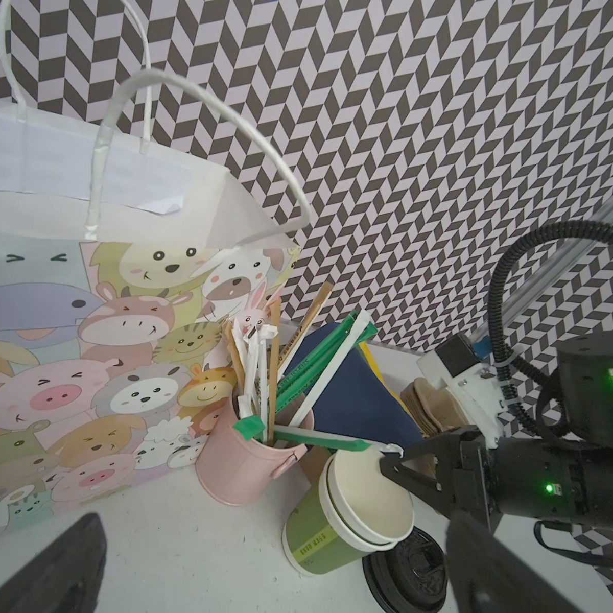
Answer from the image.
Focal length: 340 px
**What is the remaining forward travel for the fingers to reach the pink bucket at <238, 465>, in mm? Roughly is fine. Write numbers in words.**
One hundred eighty millimetres

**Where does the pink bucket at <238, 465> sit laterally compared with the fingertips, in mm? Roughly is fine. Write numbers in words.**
Left: twenty-one millimetres

